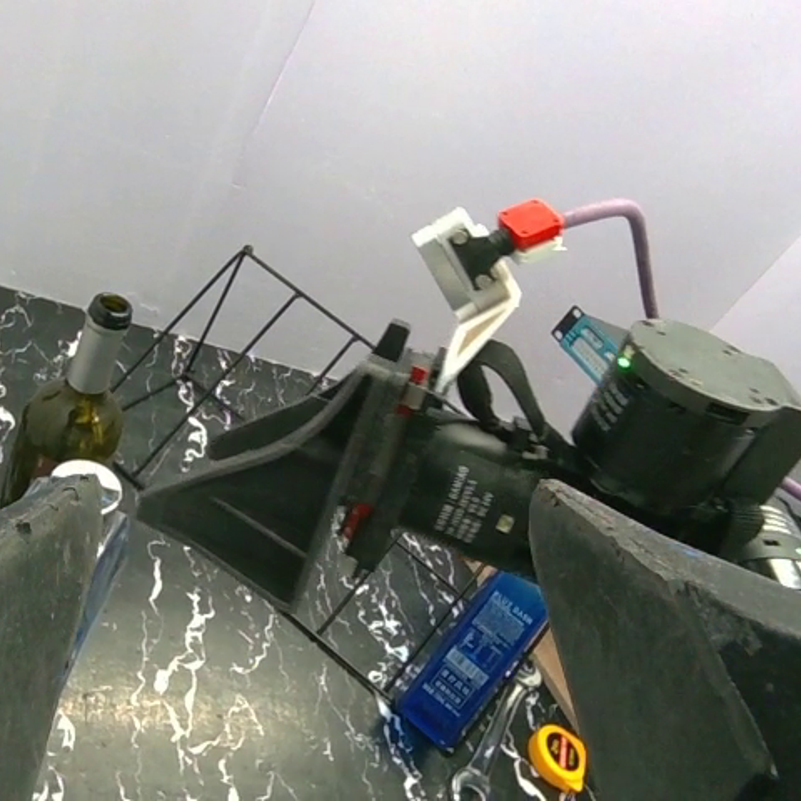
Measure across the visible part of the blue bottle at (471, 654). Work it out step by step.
Physical size ≈ 6.4 cm
Endpoints: (446, 636), (504, 679)
Apparent size = √((504 − 446)² + (679 − 636)²) = 72 px
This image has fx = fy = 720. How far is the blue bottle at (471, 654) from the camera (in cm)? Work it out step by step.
Depth = focal length × physical size ÷ apparent size = 720 × 6.4 ÷ 72 = 64.0 cm
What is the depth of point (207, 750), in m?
0.587
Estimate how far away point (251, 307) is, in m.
0.998
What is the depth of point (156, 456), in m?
0.806
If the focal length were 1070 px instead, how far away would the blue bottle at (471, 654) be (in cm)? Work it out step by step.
Depth = focal length × physical size ÷ apparent size = 1070 × 6.4 ÷ 72 = 95.1 cm
